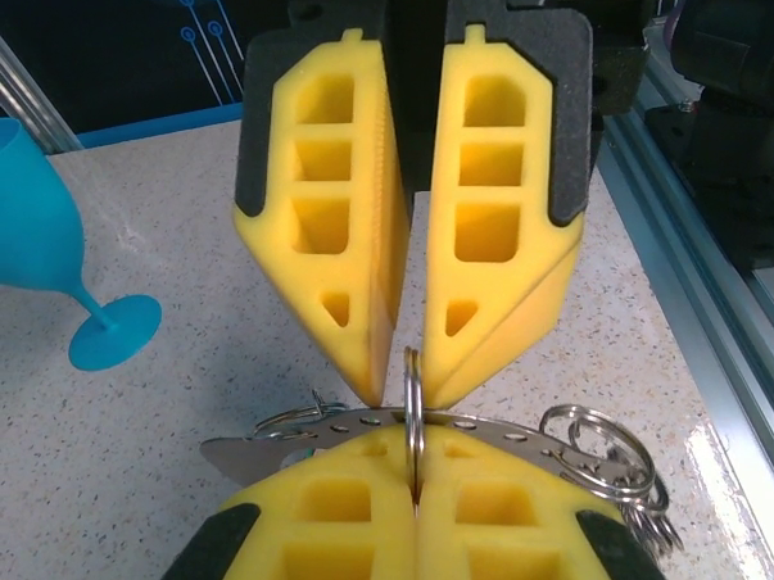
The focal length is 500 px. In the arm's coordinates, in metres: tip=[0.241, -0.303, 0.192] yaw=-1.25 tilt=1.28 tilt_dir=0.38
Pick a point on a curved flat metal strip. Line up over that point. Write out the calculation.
Curved flat metal strip: pixel (348, 425)
Where the gripper would land: below the picture
Error right in the picture ≈ -0.017 m
Error up in the picture ≈ 0.012 m
Picture right, in the arm's axes = (cos(yaw), sin(yaw)) = (cos(-1.25), sin(-1.25)) = (0.315, -0.949)
Picture up, in the arm's axes = (-sin(yaw), cos(yaw)) = (0.949, 0.315)
Move = error right × picture right + error up × picture up = -0.017 × (0.315, -0.949) + 0.012 × (0.949, 0.315) = (0.006, 0.020) m
Goal = tip + move = (0.241, -0.303) + (0.006, 0.020) = (0.247, -0.283) m
Length of the move = √(0.006² + 0.020²) = 0.021 m
Lined up before moving (within 0.02 m)? 0.021 ≥ 0.02, so no
